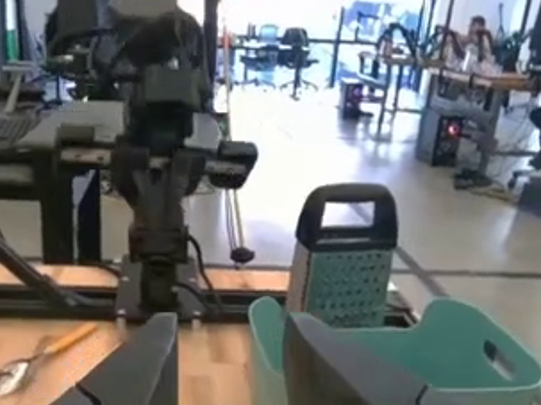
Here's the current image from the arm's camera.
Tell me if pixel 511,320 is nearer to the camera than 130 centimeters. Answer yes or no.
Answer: no
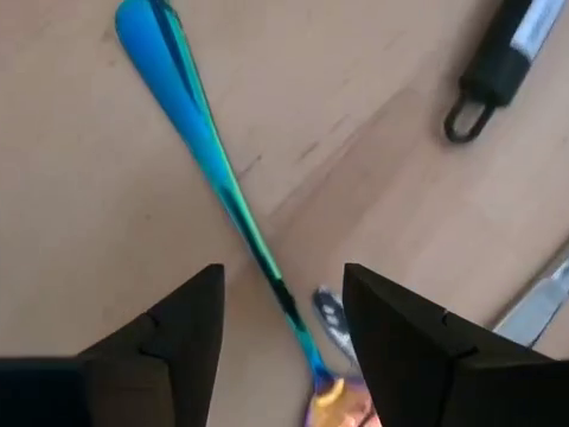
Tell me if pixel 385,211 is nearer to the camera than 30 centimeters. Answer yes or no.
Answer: yes
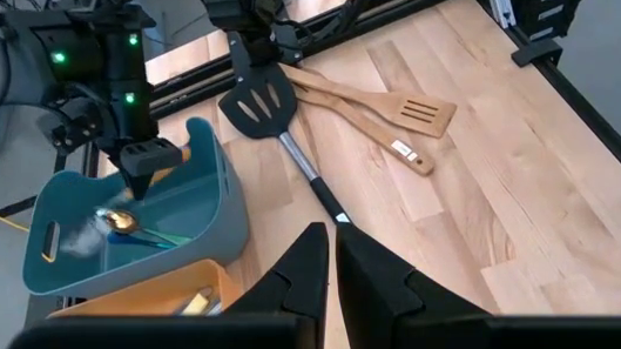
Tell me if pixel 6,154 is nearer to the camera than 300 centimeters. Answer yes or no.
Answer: yes
